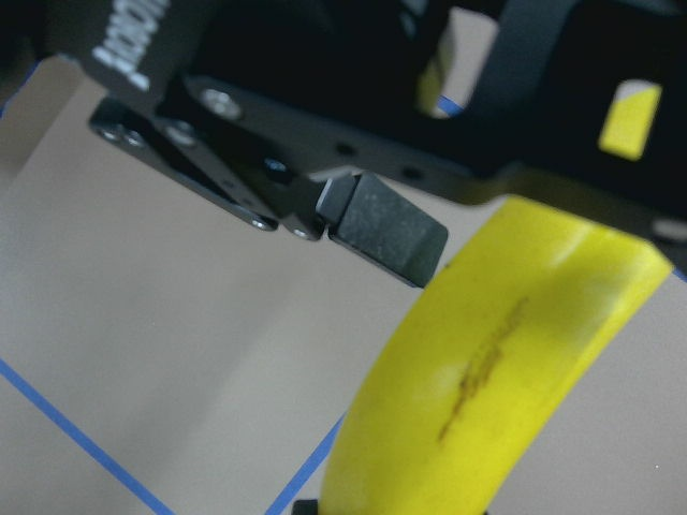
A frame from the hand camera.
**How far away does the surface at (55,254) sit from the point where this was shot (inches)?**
16.5 inches

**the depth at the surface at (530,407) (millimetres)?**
102 millimetres

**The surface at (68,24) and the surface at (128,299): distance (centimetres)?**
36.0 centimetres

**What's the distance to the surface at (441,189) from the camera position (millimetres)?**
77 millimetres

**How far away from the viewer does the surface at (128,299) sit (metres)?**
0.411 metres

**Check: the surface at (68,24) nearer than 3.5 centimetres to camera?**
no

